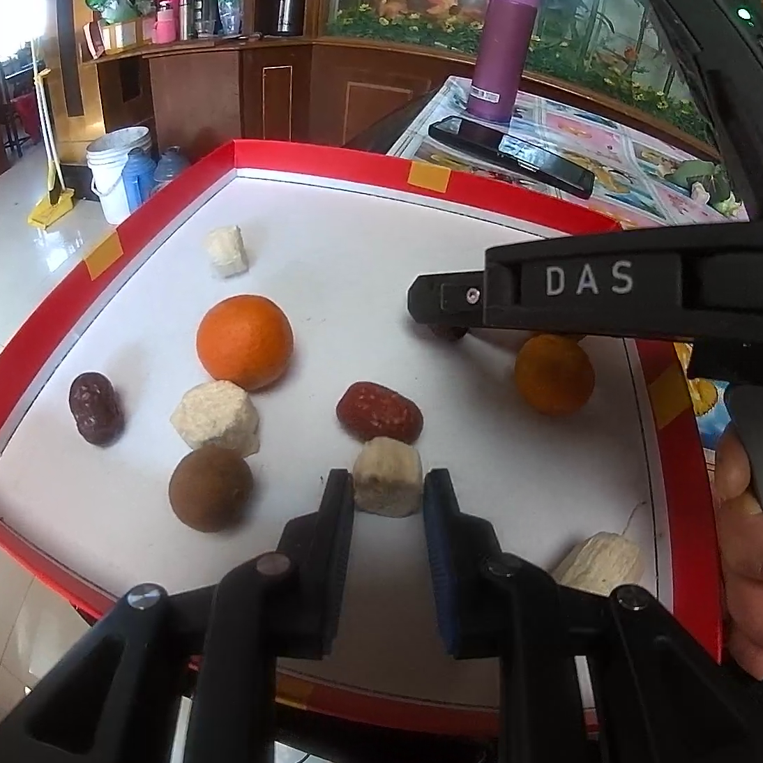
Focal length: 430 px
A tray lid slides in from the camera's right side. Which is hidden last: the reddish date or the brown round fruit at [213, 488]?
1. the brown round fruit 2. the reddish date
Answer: 1
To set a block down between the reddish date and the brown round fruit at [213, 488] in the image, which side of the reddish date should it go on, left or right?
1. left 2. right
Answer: 1
